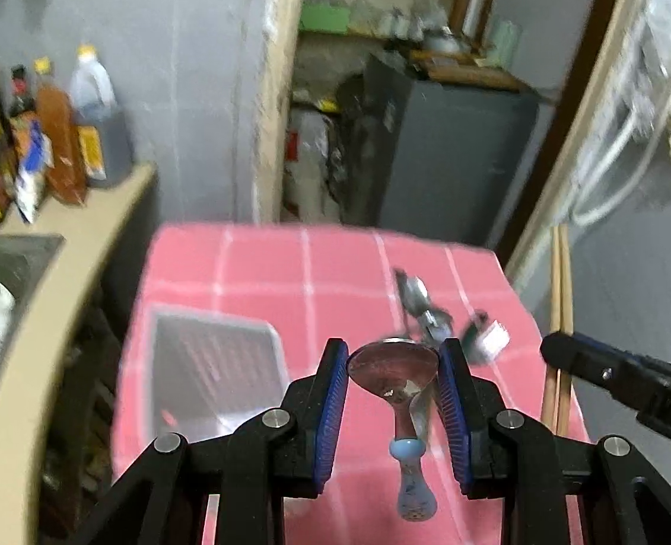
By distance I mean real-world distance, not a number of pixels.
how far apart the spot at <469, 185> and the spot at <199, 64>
950 mm
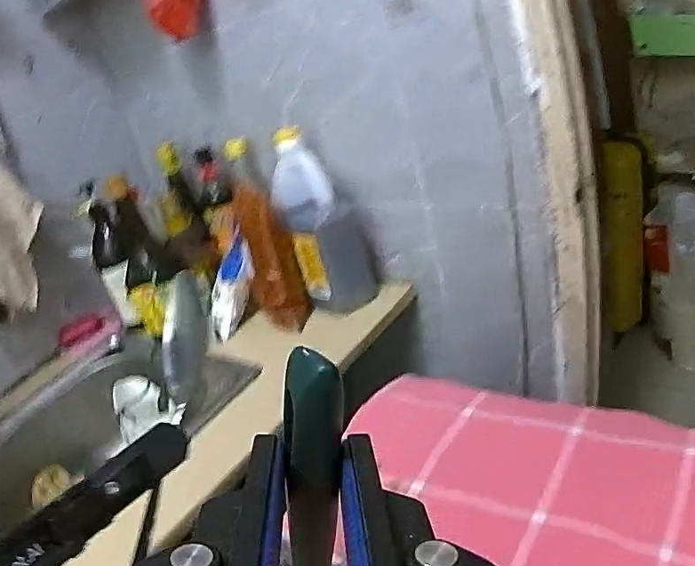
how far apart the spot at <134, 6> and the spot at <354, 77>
436 mm
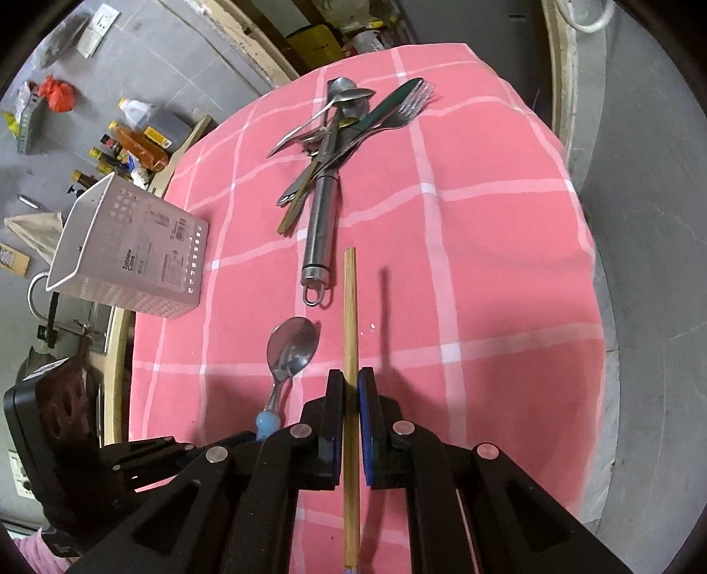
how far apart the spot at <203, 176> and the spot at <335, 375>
349 mm
